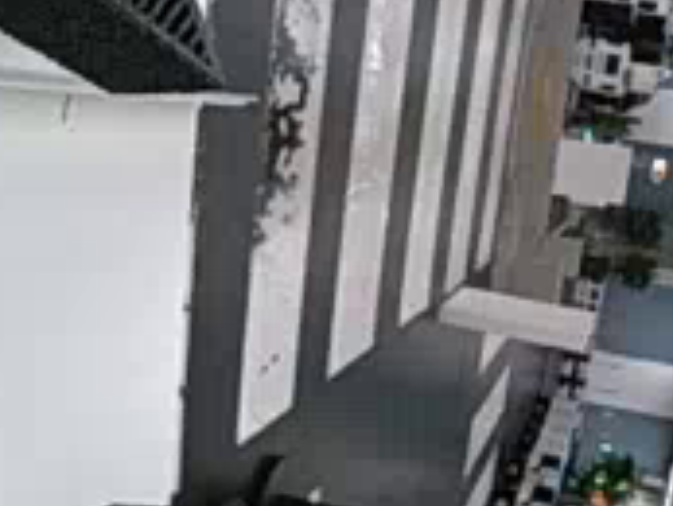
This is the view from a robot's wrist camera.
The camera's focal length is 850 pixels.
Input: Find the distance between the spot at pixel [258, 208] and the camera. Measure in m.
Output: About 2.52 m.
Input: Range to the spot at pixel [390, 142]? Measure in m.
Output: About 3.58 m.
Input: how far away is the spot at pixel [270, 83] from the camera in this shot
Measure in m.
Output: About 2.46 m.
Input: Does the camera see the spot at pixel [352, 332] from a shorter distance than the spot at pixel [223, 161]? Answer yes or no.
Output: No.
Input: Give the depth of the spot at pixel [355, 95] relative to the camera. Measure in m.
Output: About 3.10 m.
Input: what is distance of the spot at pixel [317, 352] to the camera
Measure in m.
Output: About 3.17 m.
